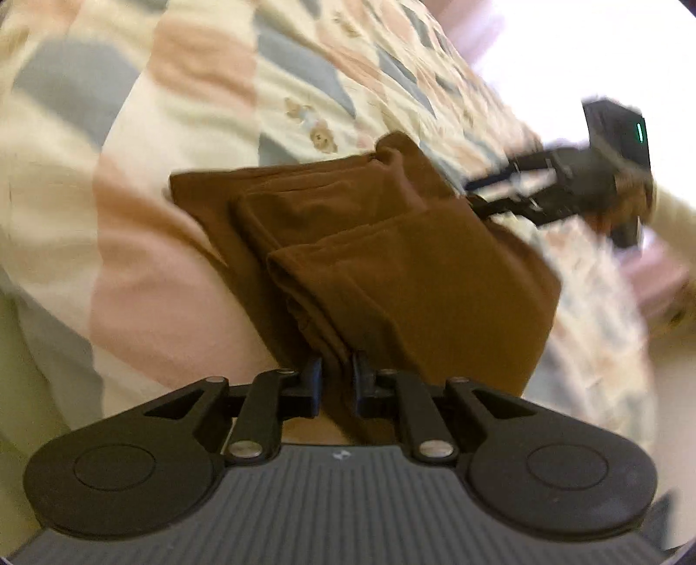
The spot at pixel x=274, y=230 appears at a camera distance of 0.18 meters.
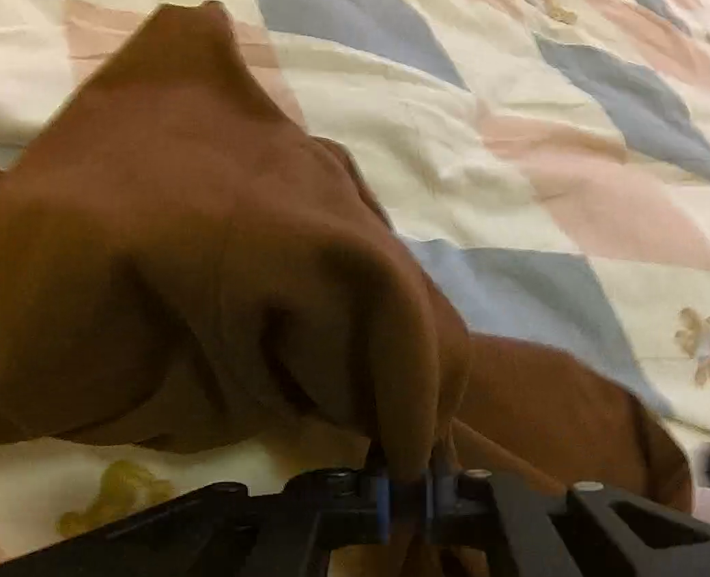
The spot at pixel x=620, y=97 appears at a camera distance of 0.37 meters.
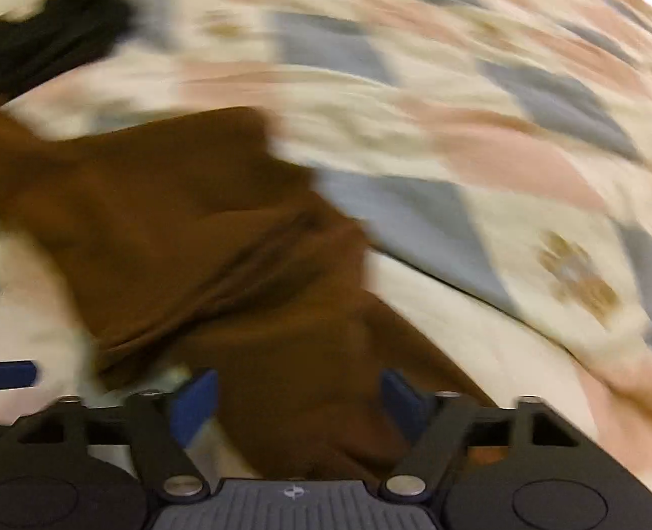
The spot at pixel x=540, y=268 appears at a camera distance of 0.26 meters.
